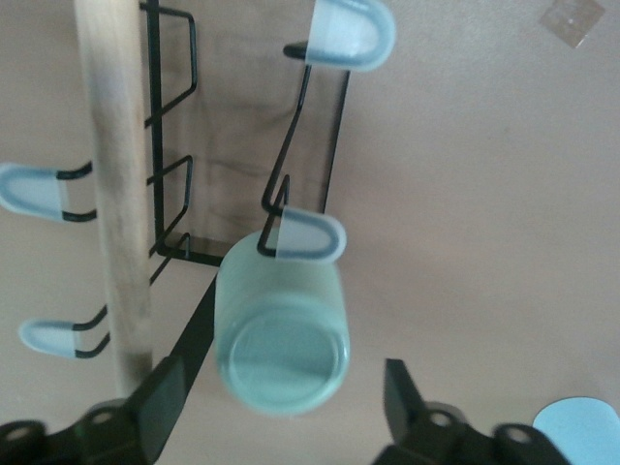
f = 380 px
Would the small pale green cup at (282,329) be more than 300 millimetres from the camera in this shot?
no
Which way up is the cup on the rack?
It is hanging upside down on the rack, with its closed base facing the camera.
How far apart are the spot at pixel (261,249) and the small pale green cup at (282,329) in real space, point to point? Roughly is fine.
31 millimetres
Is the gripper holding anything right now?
No, nothing
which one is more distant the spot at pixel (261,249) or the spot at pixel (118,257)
the spot at pixel (261,249)
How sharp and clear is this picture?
The picture is somewhat soft and grainy, with muted, slightly hazy colours.
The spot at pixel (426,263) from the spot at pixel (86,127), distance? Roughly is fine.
281 millimetres
